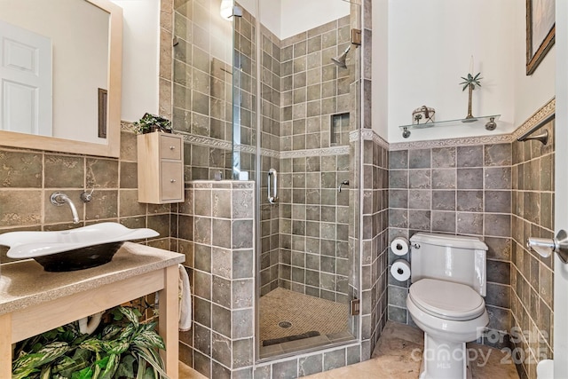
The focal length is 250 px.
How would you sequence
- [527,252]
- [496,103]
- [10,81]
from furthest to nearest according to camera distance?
[496,103], [527,252], [10,81]

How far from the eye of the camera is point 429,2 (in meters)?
2.02

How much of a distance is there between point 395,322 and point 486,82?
2.02m

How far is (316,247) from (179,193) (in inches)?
53.0

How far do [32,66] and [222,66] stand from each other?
41.2 inches

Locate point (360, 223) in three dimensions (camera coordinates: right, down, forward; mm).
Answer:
(529, 232, 1732)

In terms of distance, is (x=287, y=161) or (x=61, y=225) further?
(x=287, y=161)

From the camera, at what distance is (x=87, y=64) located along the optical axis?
1.34m

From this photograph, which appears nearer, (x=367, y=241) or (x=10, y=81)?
(x=10, y=81)

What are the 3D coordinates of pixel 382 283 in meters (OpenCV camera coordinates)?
(0.77, 0.74, 1.98)

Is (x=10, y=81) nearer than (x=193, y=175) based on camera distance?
Yes

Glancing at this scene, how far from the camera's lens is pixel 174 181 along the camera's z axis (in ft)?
5.00

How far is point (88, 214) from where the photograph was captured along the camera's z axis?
1.36m

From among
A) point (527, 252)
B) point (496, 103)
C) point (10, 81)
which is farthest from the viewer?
point (496, 103)

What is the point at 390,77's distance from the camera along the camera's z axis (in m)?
2.16

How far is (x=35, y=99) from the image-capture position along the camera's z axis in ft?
3.81

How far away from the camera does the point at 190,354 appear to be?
155 centimetres

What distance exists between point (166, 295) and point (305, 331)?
107 cm

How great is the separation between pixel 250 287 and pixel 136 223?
83 cm

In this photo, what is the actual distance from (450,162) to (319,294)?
1.56 meters

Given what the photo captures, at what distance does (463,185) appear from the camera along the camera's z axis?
191cm

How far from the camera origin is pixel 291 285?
234 centimetres

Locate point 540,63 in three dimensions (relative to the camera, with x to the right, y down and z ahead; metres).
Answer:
(1.28, -0.63, 1.25)
